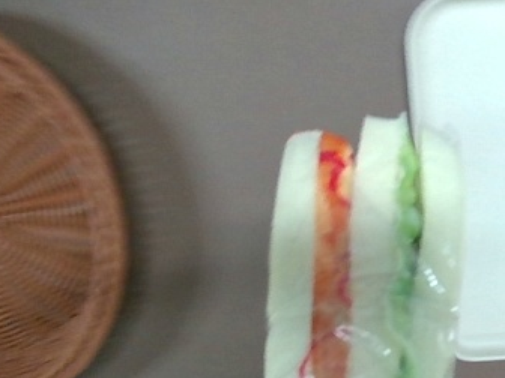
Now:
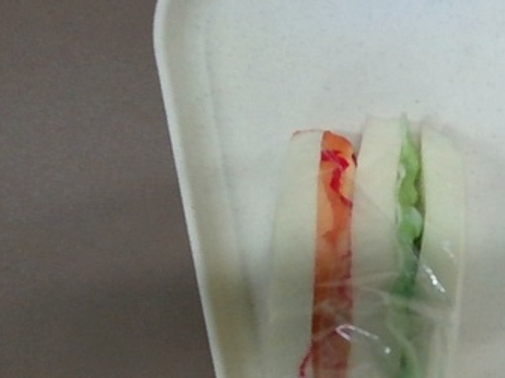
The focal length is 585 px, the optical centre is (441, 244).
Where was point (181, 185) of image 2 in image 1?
[412, 107]
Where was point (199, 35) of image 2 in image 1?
[424, 38]
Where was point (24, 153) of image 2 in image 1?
[331, 88]
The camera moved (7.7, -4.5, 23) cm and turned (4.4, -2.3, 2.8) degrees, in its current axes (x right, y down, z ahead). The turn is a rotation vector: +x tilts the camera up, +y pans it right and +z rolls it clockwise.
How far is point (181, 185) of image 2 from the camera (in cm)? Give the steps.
Match in image 1: (412, 107)
Lens distortion: small
Corrected for the turn = (412, 107) rotated by (-4.4, 2.3, -2.8) degrees = (430, 155)
Disparity in x = 430 − 181 = 249 px
Pixels from centre = 430 − 441 = -11 px
Depth = (focal length × move right − pixels from centre × move ahead) ÷ disparity = (585 × 7.7 − (-11) × 23) ÷ 249 = (4504.5 − (-253)) ÷ 249 = 4757.5 ÷ 249 = 19.1 cm
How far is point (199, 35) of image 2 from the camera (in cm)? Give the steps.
Match in image 1: (424, 38)
Lens distortion: small
Corrected for the turn = (424, 38) rotated by (-4.4, 2.3, -2.8) degrees = (439, 88)
Disparity in x = 439 − 199 = 240 px
Pixels from centre = 439 − 441 = -2 px
Depth = (focal length × move right − pixels from centre × move ahead) ÷ disparity = (585 × 7.7 − (-2) × 23) ÷ 240 = (4504.5 − (-46)) ÷ 240 = 4550.5 ÷ 240 = 19.0 cm
